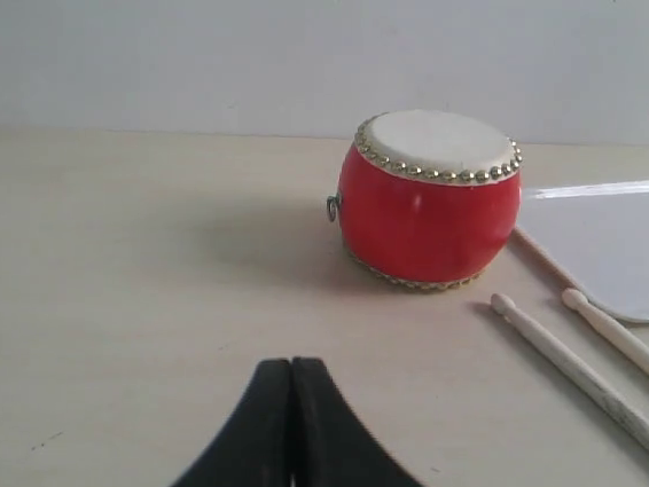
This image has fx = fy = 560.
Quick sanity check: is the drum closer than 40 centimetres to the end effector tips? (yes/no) Yes
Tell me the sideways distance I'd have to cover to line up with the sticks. Right by 19 centimetres
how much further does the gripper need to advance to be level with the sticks 22 centimetres
